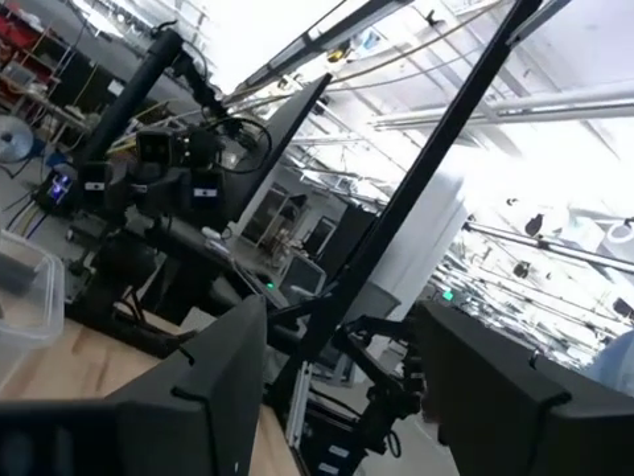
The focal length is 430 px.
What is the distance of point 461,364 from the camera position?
82 millimetres

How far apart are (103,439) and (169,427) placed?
0.011m

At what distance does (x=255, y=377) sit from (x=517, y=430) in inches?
1.90

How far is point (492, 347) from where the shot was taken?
7.9cm

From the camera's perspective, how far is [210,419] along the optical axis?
0.192ft

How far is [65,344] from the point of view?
0.532 m

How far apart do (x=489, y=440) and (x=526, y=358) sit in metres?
0.015

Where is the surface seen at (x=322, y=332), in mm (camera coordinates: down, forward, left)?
(160, 724, -10)

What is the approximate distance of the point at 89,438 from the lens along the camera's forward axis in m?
0.035

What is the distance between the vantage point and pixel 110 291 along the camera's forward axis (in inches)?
24.68

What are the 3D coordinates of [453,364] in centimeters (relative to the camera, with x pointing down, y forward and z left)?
(2.5, 8.5, -2.7)

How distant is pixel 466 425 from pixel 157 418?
0.200ft

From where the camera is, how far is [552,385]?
0.214ft

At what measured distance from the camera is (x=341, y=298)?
0.724 meters

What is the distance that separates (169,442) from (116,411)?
0.041ft

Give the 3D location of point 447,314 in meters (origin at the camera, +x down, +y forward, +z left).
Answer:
(0.017, 0.096, -0.029)

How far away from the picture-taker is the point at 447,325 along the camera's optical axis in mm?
89

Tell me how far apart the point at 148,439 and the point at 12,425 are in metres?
0.011
